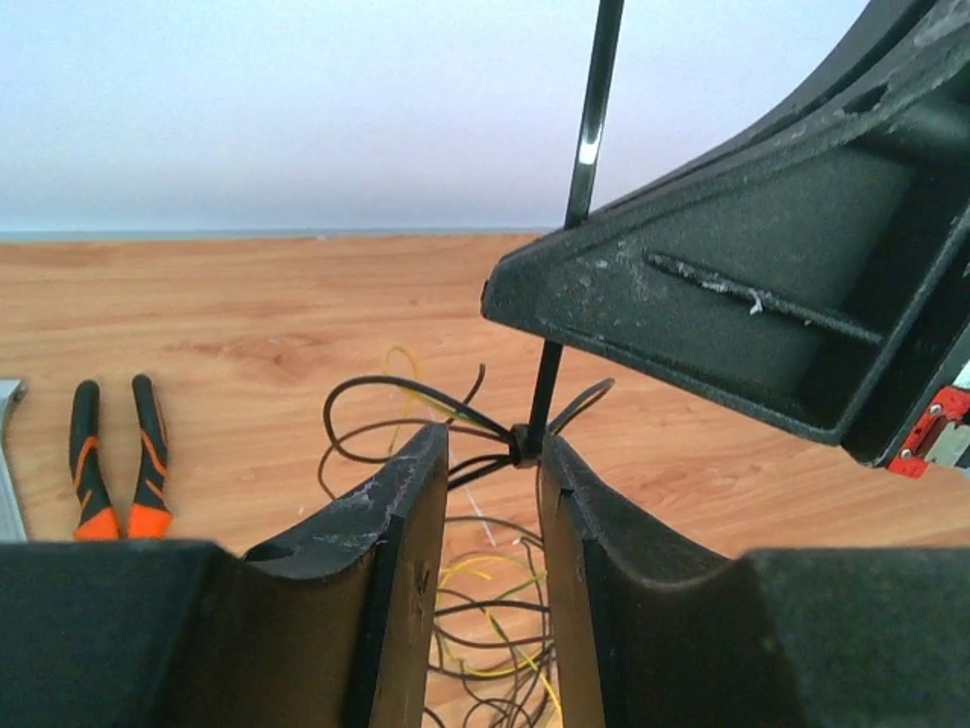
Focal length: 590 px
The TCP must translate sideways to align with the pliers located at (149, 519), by 23 centimetres left.
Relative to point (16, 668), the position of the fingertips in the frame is higher.
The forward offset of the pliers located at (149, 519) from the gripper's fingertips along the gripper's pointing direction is 9 centimetres.
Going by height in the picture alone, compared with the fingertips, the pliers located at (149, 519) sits lower.
